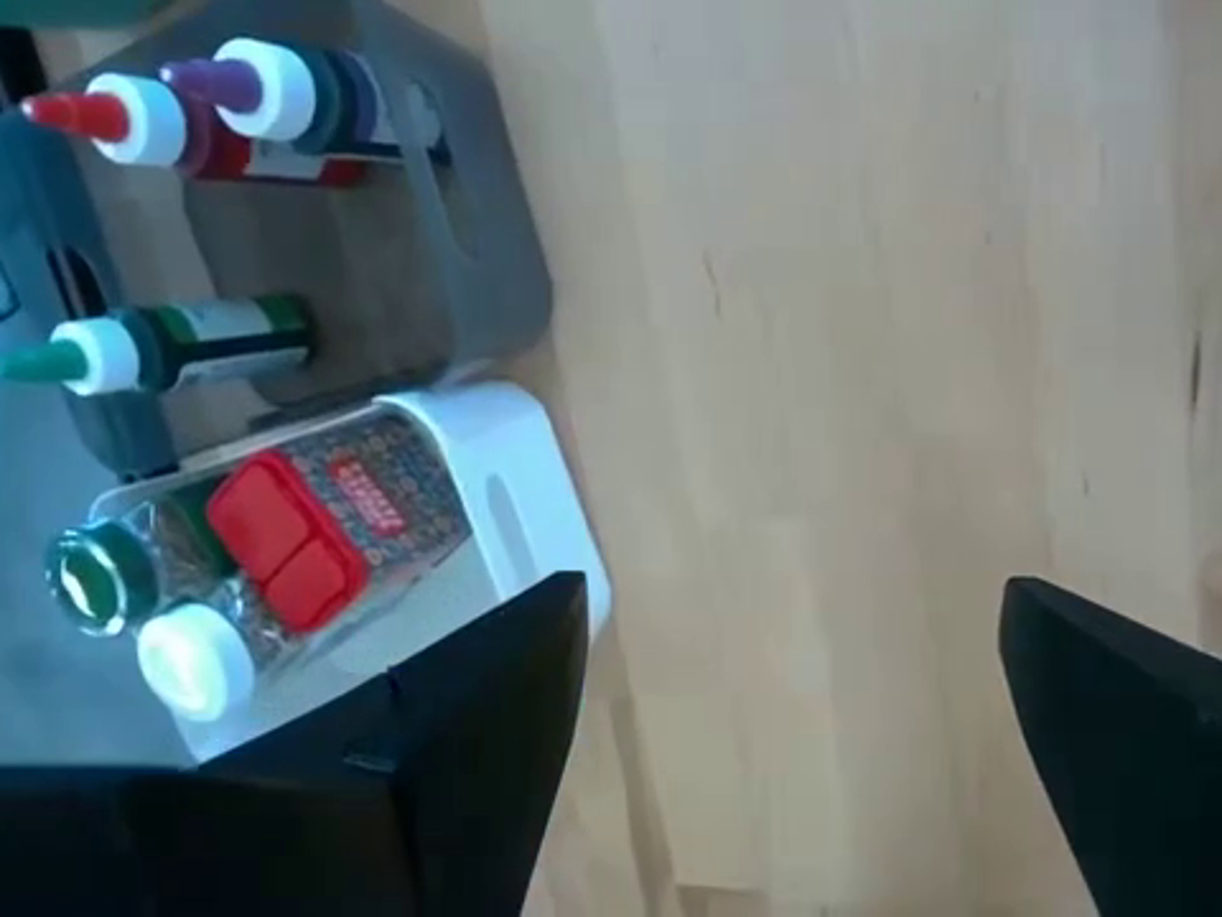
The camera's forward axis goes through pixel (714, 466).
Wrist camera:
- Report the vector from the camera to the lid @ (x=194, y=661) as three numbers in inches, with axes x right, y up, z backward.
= (-7.7, -2.9, -12.0)
